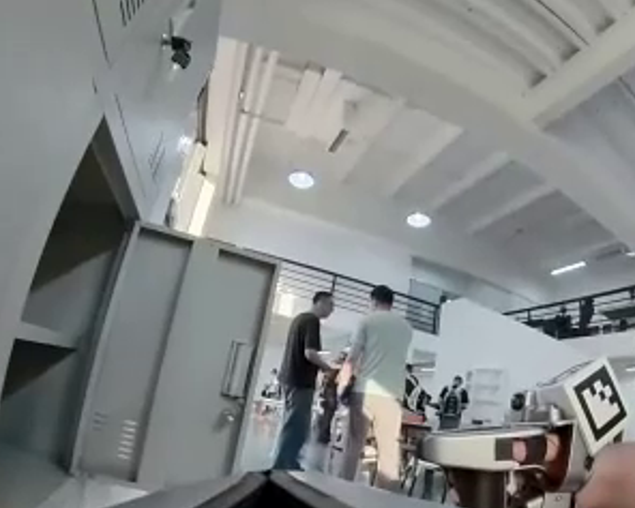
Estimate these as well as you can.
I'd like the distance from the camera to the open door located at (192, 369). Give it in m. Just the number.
0.454

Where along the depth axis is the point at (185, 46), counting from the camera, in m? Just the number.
0.372

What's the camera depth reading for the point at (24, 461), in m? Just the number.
0.290

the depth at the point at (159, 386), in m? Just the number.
0.421

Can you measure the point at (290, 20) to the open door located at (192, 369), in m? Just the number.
1.546

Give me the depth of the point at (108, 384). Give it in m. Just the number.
0.395

